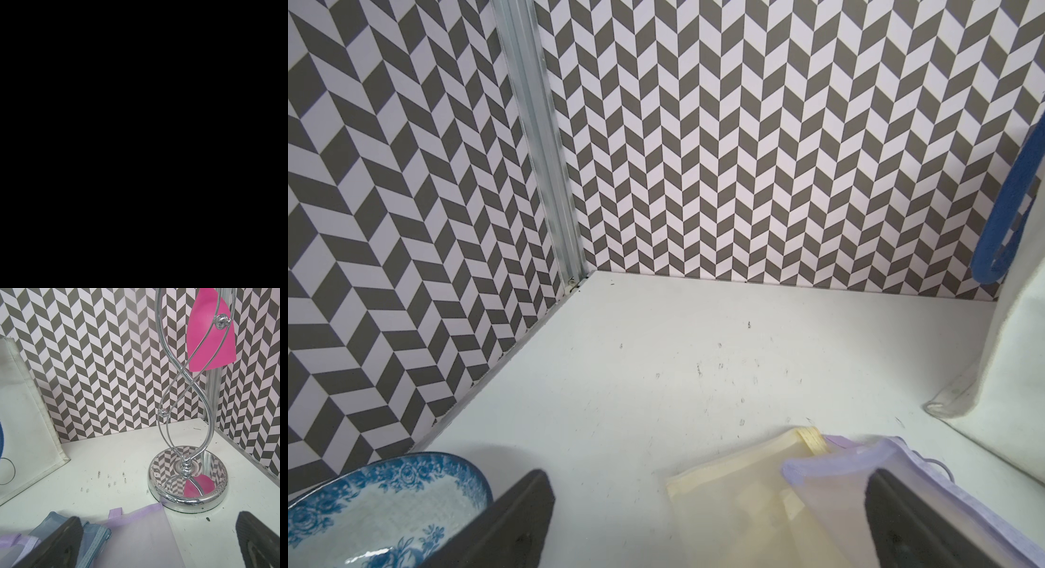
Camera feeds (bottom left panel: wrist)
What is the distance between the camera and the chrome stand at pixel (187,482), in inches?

10 inches.

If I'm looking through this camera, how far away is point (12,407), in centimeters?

It's about 30 centimeters away.

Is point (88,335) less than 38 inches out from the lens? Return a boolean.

True

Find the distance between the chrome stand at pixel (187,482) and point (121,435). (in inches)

It's about 10 inches.

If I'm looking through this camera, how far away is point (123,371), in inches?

It's about 18 inches away.

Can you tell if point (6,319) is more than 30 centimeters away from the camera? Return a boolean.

True

